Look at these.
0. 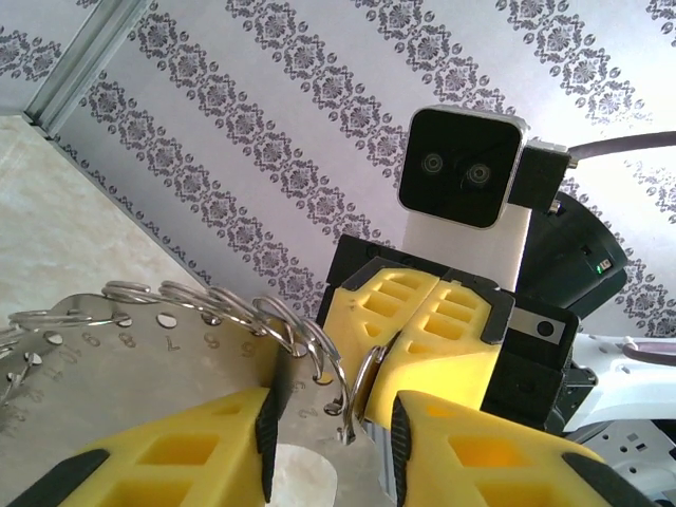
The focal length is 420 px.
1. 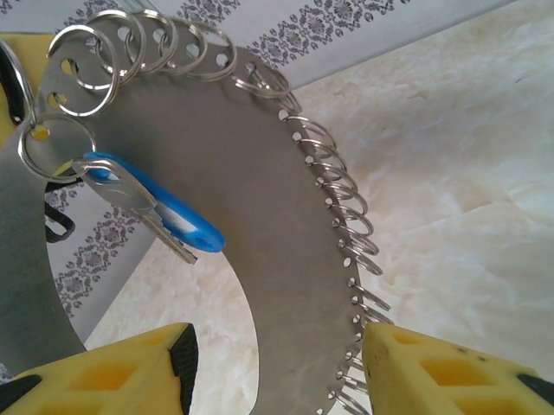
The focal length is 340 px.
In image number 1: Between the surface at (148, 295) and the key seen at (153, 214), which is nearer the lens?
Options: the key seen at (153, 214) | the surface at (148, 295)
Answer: the key seen at (153, 214)
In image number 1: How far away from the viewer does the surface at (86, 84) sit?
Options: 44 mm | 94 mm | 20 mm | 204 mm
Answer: 94 mm
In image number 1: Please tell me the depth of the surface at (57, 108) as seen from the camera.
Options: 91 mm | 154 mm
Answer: 91 mm
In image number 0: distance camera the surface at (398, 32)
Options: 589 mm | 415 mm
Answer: 589 mm
